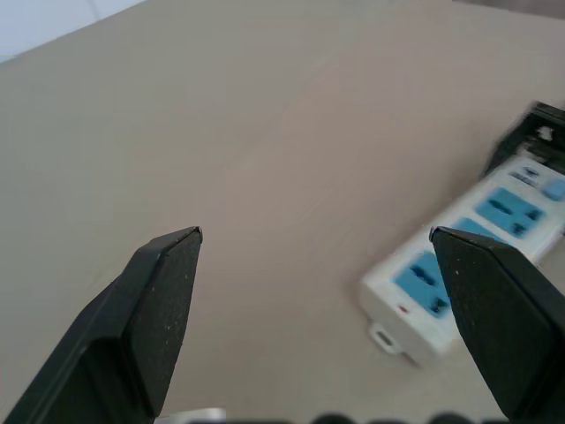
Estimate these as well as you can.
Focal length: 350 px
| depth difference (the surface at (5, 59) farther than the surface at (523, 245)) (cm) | 24.1 |
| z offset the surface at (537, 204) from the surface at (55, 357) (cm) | 18.4 |
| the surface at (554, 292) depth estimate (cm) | 6.4 |
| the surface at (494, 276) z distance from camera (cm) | 7.2 |
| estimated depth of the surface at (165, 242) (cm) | 8.4 |
